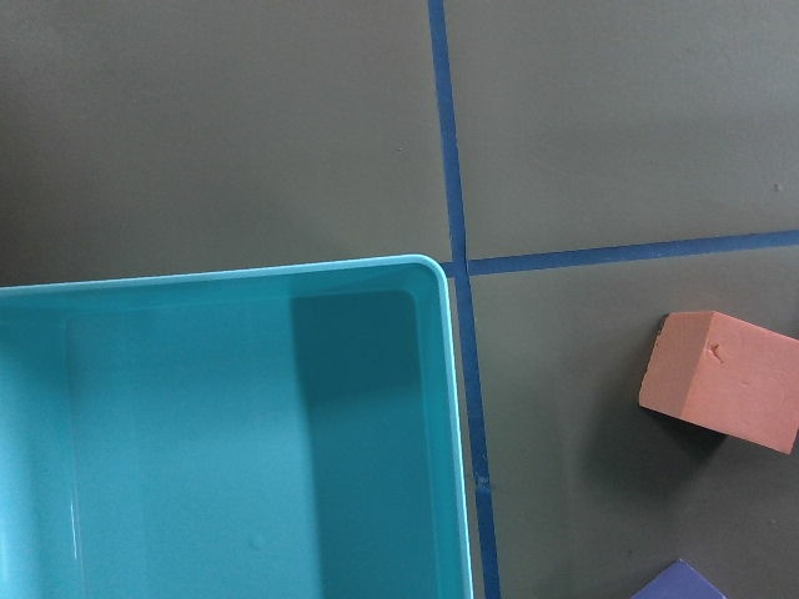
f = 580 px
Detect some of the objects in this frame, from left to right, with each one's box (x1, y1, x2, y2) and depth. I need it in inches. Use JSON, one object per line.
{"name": "teal plastic bin", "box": [0, 256, 472, 599], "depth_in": 14.3}
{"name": "pink foam block", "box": [639, 312, 799, 453], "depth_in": 12.2}

